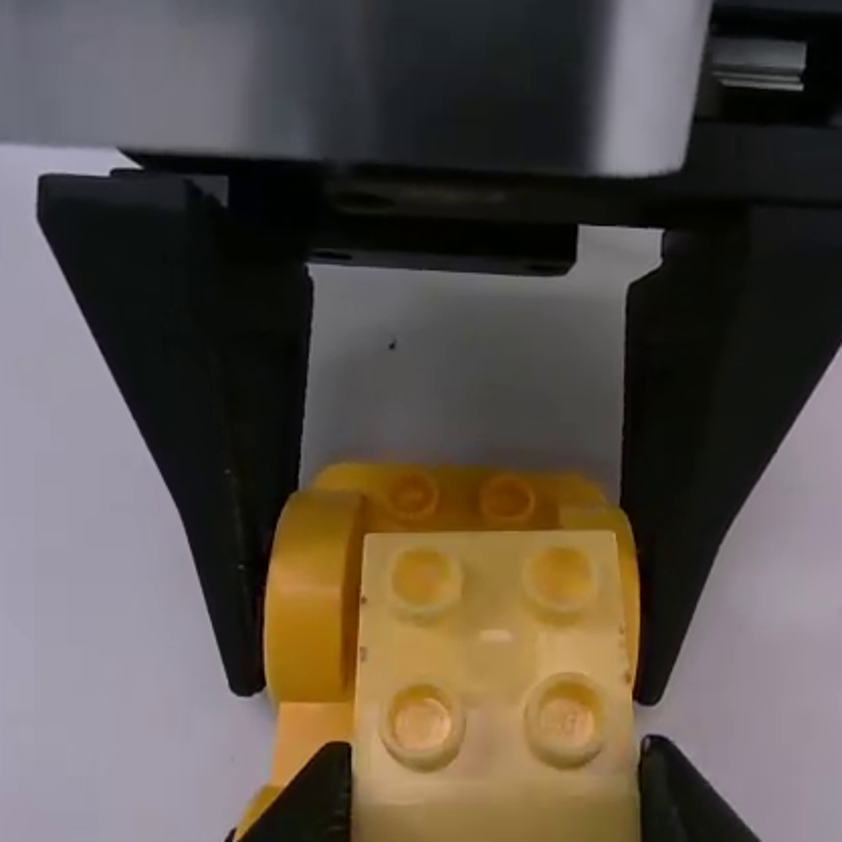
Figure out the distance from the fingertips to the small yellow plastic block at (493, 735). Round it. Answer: 1 centimetre
